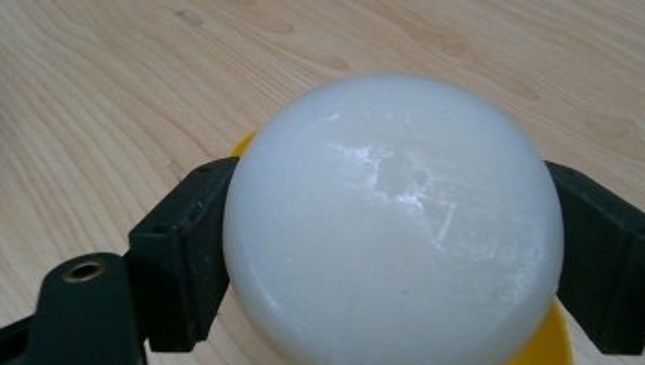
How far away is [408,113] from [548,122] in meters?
0.174

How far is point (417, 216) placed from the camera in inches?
2.70

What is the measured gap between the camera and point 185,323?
7.1 cm

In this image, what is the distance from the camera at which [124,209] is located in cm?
20.2

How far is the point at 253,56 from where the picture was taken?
0.824ft

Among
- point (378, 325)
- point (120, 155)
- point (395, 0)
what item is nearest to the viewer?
point (378, 325)

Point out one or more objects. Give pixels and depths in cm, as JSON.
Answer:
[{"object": "white ball", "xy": [393, 229], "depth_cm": 6.8}, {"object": "yellow bowl", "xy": [535, 364], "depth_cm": 11.2}]

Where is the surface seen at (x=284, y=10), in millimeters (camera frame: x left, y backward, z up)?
(26, -272, 118)

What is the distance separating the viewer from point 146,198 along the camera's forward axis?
204 millimetres

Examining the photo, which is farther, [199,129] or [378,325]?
[199,129]

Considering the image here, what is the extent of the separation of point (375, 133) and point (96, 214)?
17.6 centimetres

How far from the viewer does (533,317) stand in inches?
2.58

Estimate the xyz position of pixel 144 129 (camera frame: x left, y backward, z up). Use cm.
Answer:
(9.8, -22.6, 2.9)

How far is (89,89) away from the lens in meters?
0.245

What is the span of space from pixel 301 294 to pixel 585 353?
0.147m

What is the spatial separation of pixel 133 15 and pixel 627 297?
1.017ft

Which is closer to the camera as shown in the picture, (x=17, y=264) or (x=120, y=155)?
(x=17, y=264)

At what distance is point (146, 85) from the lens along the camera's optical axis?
0.243 metres
